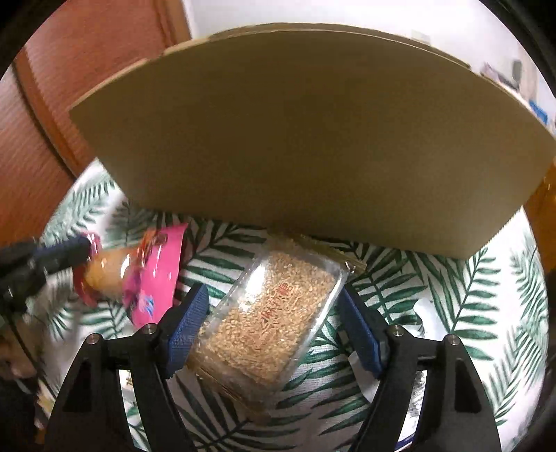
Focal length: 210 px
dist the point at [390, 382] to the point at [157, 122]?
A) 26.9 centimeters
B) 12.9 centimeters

B

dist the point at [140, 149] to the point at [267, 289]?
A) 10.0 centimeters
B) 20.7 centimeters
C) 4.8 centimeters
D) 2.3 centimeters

A

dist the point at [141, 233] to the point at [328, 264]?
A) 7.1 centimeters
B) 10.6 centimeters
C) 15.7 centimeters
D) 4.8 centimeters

C

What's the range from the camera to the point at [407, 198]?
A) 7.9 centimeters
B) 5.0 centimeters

A

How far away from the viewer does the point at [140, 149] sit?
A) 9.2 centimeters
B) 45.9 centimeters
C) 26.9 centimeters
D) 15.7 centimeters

A

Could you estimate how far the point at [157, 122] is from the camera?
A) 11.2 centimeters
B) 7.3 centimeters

B

